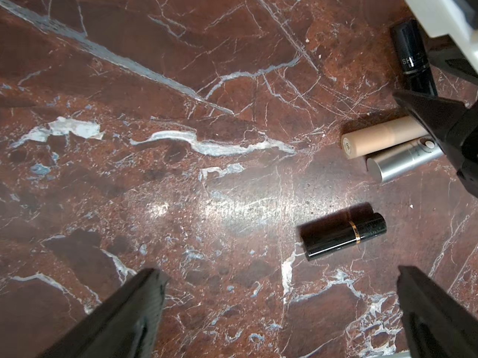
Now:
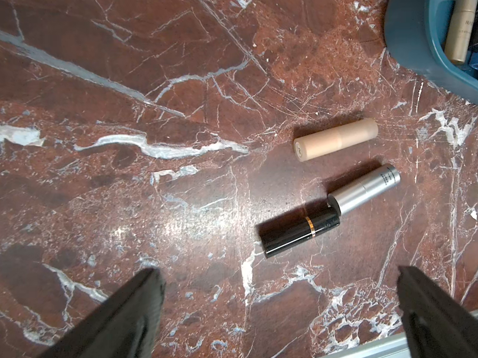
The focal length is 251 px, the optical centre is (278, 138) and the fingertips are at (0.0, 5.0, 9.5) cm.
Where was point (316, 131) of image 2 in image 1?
[366, 127]
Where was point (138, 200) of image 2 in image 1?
[186, 195]
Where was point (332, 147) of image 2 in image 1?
[383, 143]
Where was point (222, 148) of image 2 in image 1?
[269, 147]
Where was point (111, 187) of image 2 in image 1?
[162, 181]
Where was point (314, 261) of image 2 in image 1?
[355, 266]
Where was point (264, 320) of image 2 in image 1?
[301, 319]
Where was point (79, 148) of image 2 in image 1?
[135, 142]
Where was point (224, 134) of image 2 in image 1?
[272, 133]
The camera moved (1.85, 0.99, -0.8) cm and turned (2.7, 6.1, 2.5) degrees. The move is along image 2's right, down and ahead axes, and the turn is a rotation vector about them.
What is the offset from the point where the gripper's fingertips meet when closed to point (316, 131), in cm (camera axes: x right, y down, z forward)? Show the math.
Match in image 1: (366, 127)
Lens distortion: small
With the camera's turn undone = (366, 127) rotated by (-2.7, -6.1, -2.5) degrees = (337, 136)
Shift in x = 337 − 316 = 21 px
Pixels from centre = 337 − 278 = 59 px
Depth = (focal length × move right − pixels from centre × move ahead) / shift = (251 × 1.85 − 59 × (-0.8)) / 21 = (464.35 − (-47.2)) / 21 = 511.55 / 21 = 24.4 cm
Right of the camera = (x − centre x) × depth / focal length = (316 − 278) × 24.4 / 251 = 3.7 cm
Down from the camera = (y − centre y) × depth / focal length = (131 − 138) × 24.4 / 251 = -0.7 cm
From the fingertips = (right, down, depth) − fingertips = (3.7, -0.7, 24.4) − (0.0, 5.0, 9.5) = (3.7, -5.7, 14.9) cm
Between the fingers? no
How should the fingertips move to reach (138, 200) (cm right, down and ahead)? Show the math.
Match in image 1: (186, 195)
Lens distortion: small
With the camera's turn undone = (186, 195) rotated by (-2.7, -6.1, -2.5) degrees = (156, 215)
Shift in x = 156 − 138 = 18 px
Pixels from centre = 156 − 278 = -122 px
Depth = (focal length × move right − pixels from centre × move ahead) / shift = (251 × 1.85 − (-122) × (-0.8)) / 18 = (464.35 − 97.6) / 18 = 366.75 / 18 = 20.4 cm
Right of the camera ≈ -11.4 cm
Down from the camera ≈ 4.7 cm
From the fingertips = (right, down, depth) − fingertips = (-11.4, 4.7, 20.4) − (0.0, 5.0, 9.5) = (-11.4, -0.3, 10.9) cm
Between the fingers? no
